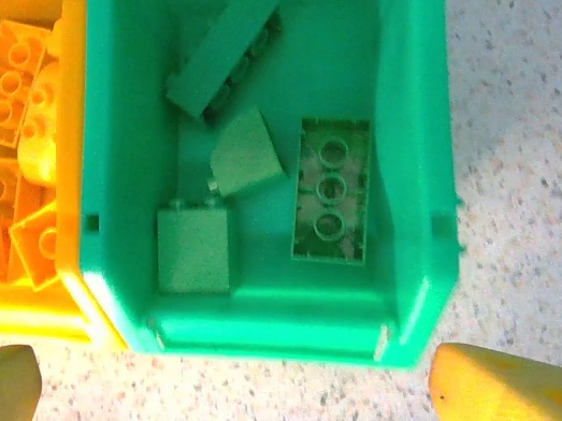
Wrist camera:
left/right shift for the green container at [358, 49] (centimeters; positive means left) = -6
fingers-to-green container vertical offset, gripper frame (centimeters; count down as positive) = -5
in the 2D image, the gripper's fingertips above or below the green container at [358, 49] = below
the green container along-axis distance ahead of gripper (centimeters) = 15
